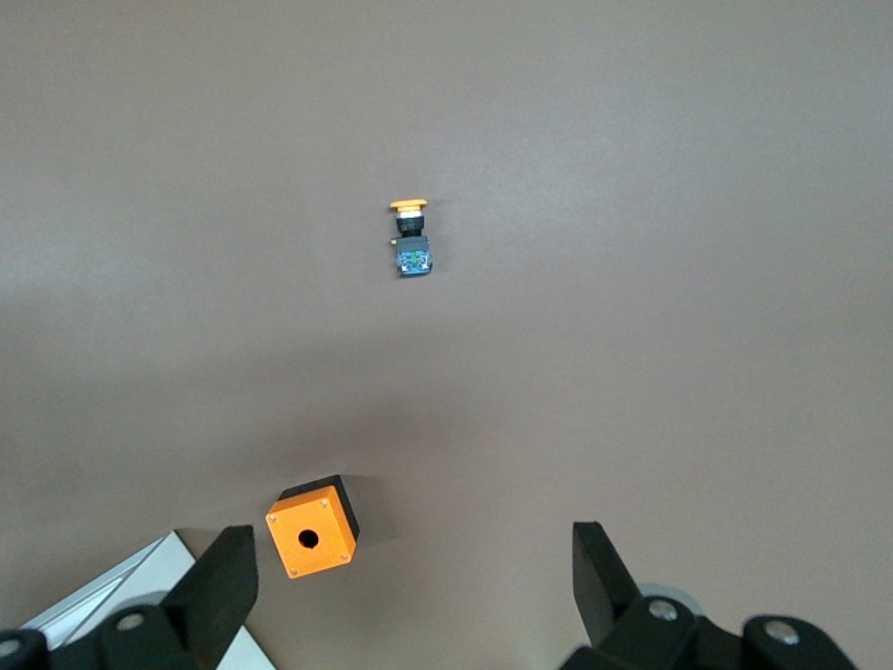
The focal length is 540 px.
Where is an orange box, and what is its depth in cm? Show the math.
Pixel: (313, 526)
Opposite edges: (301, 493), (326, 568)
Span in pixels = sqrt((326 - 301)^2 + (568 - 493)^2) = 79 px
True span ≈ 8.5 cm
Depth = focal length * true span / span in pixels = 540 * 8.5 / 79 = 58.1 cm
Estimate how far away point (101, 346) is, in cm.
60.3
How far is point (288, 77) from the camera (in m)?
0.558
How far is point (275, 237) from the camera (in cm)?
58.5
